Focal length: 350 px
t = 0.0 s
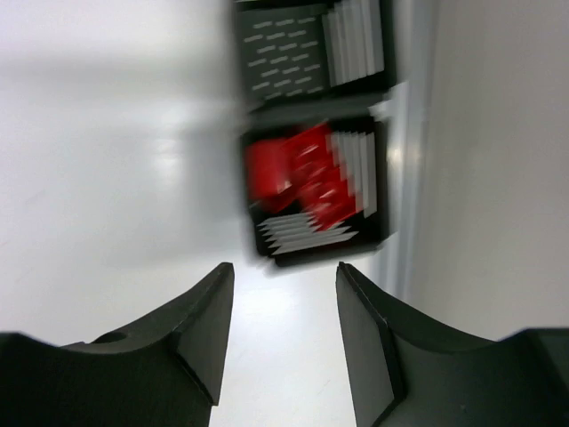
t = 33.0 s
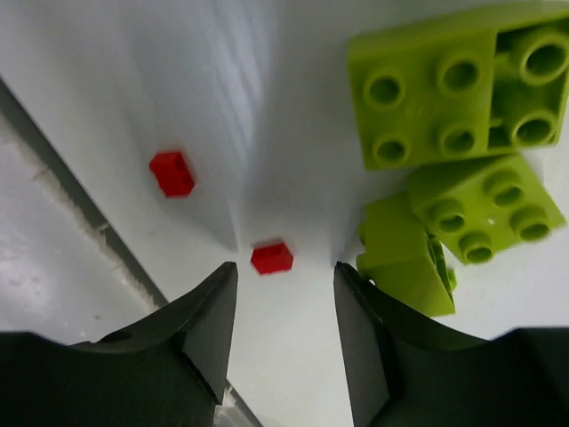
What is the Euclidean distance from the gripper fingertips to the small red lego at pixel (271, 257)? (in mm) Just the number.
7
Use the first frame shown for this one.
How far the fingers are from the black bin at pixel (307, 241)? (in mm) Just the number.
72
